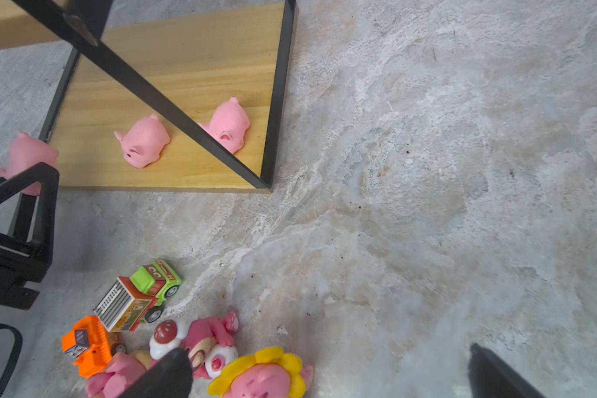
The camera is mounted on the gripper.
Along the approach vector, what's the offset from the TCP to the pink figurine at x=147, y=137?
7.9 inches
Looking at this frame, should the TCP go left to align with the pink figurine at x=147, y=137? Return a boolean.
true
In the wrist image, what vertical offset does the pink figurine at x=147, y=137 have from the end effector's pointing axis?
0.6 inches up
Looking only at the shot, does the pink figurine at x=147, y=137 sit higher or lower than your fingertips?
higher
